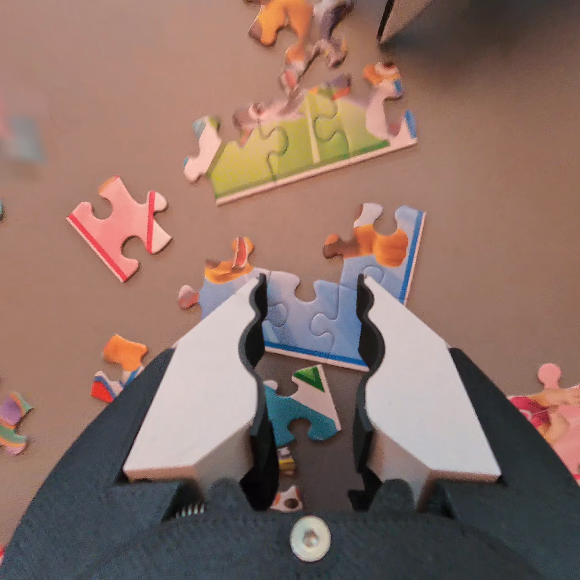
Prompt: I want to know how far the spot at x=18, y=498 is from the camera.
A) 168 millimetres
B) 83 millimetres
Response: A

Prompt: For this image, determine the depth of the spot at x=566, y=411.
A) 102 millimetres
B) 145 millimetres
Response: B

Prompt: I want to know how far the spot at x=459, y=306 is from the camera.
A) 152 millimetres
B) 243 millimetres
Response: A

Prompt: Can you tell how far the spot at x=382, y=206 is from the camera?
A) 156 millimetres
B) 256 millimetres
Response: A

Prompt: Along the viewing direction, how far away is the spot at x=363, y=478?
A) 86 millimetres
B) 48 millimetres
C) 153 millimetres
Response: C

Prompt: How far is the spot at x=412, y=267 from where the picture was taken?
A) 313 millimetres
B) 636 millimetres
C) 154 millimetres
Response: C

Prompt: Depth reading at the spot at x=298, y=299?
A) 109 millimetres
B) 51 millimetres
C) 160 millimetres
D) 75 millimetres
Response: C

